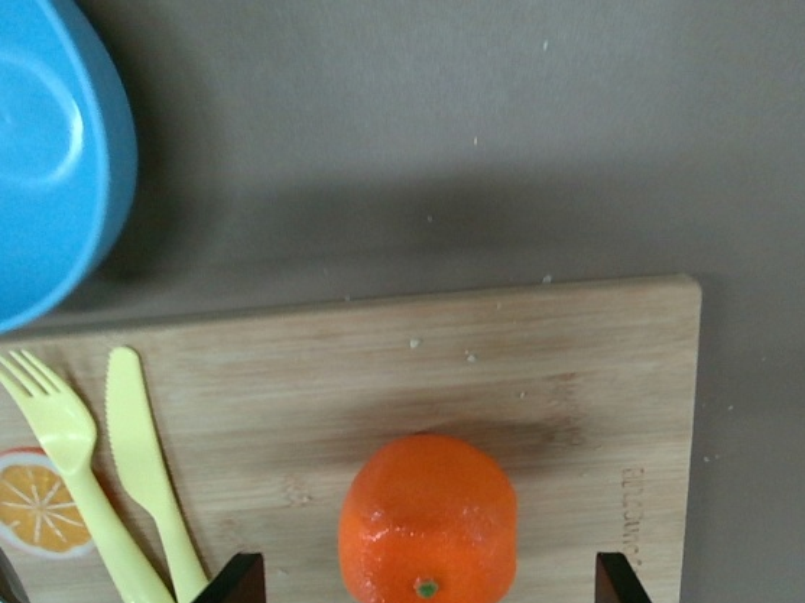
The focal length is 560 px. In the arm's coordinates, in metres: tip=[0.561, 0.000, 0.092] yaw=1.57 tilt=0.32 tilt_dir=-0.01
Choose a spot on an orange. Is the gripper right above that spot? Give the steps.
Orange: pixel (429, 527)
Going straight down, the gripper lands at: (438, 474)
Error right in the image: about -0.003 m
Error up in the image: about -0.011 m
Image right, in the arm's axes = (cos(yaw), sin(yaw)) = (cos(1.57), sin(1.57)) = (0.001, 1.000)
Image up, in the arm's axes = (-sin(yaw), cos(yaw)) = (-1.000, 0.001)
Move = error right * image right + error up * image up = -0.003 * (0.001, 1.000) + (-0.011) * (-1.000, 0.001) = (0.011, -0.003) m
Target = tip + move = (0.561, 0.000) + (0.011, -0.003) = (0.572, -0.003) m
Distance to move = sqrt(0.011^2 + (-0.003)^2) = 0.011 m
Lined up (within 0.02 m)? 0.011 < 0.02, so yes
